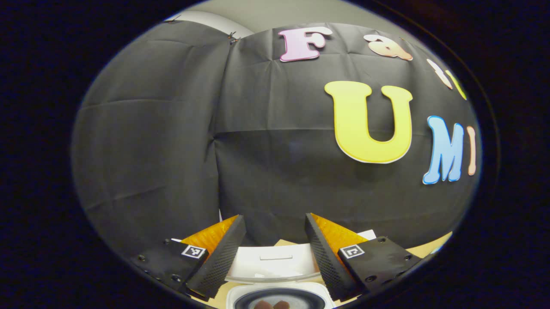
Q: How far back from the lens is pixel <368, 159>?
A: 36.8cm
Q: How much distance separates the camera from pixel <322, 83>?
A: 39.5cm
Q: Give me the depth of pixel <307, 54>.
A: 39.1cm
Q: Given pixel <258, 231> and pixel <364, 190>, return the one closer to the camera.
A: Pixel <364, 190>
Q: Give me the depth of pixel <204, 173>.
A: 57.8cm
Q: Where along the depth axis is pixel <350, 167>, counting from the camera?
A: 39.7cm
